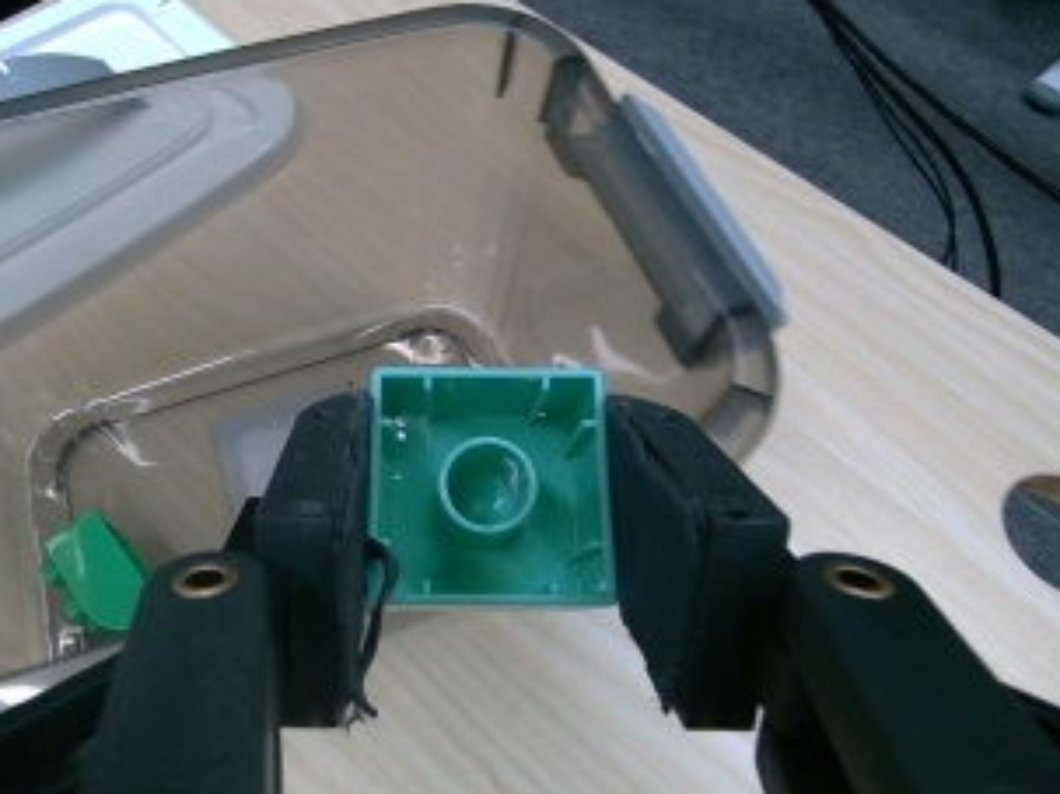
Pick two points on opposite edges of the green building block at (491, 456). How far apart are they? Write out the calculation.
Actual span ≈ 2.9 cm
Endpoints: (491, 369), (491, 603)
Apparent span = 603 - 369 = 234 px
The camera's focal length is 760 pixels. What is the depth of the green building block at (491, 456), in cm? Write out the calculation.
Depth = focal length × actual span / apparent span = 760 × 2.9 / 234 = 9.4 cm
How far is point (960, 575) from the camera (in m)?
0.28
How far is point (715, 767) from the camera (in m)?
0.25
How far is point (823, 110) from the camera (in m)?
1.29
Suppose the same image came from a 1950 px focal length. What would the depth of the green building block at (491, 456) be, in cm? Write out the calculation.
Depth = focal length × actual span / apparent span = 1950 × 2.9 / 234 = 24.2 cm
